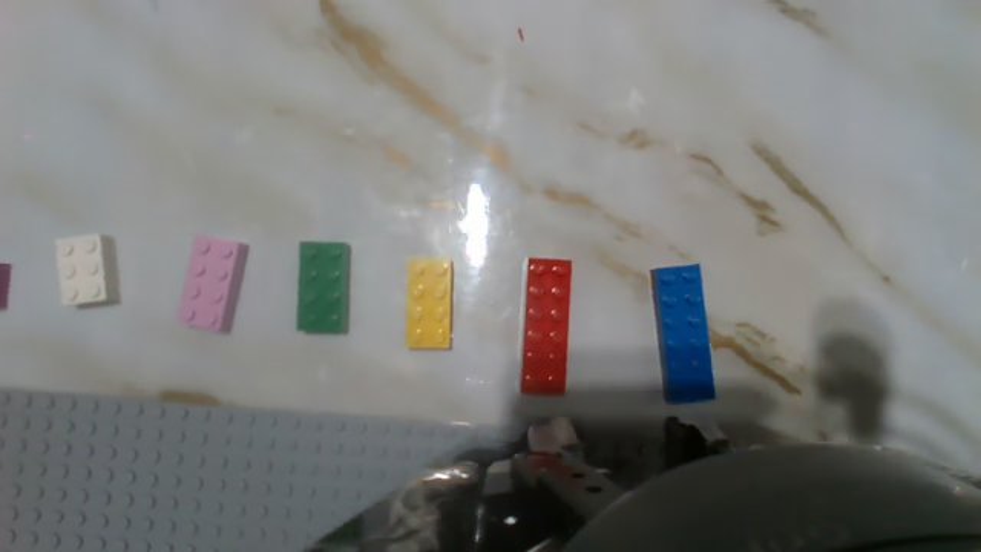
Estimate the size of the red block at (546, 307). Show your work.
True span ≈ 4.8 cm
Edge pixels: (542, 393), (549, 259)
Span in pixels = √((549 − 542)² + (393 − 259)²) = 134 px
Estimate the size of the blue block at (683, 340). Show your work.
True span ≈ 4.8 cm
Edge pixels: (675, 266), (690, 402)
Span in pixels = √((690 − 675)² + (402 − 266)²) = 137 px
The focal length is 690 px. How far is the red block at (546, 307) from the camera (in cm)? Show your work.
Depth = focal length × true span / span in pixels = 690 × 4.8 / 134 = 24.7 cm
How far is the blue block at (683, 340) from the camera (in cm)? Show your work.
Depth = focal length × true span / span in pixels = 690 × 4.8 / 137 = 24.2 cm
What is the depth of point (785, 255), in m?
0.258
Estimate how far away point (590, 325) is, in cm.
25.6
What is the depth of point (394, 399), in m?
0.253
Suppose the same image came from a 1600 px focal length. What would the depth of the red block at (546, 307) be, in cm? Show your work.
Depth = focal length × true span / span in pixels = 1600 × 4.8 / 134 = 57.3 cm
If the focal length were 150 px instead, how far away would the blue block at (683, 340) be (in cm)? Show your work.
Depth = focal length × true span / span in pixels = 150 × 4.8 / 137 = 5.3 cm
